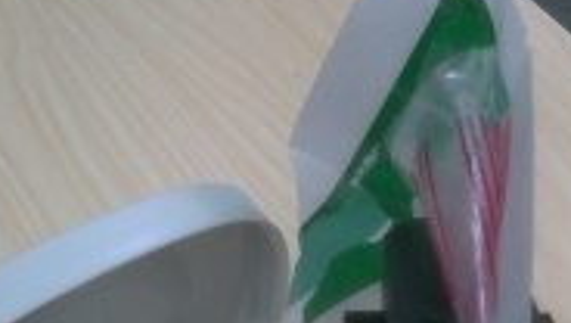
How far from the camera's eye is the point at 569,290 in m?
0.33

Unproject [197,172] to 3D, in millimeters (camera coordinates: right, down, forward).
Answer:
(-44, 6, 357)

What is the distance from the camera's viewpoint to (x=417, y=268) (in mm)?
89

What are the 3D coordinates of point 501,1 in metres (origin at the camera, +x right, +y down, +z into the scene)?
(0.028, -0.021, 0.087)

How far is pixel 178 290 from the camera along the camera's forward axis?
14.1 cm

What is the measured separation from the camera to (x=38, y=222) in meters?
0.33

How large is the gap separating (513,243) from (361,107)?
0.05m

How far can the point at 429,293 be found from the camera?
83 mm

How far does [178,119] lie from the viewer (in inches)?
14.93

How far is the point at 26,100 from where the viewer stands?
0.38 metres

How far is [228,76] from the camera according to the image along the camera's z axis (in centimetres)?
40.3

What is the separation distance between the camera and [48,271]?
115 millimetres

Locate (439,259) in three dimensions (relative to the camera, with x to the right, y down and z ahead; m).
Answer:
(0.021, 0.013, 0.088)
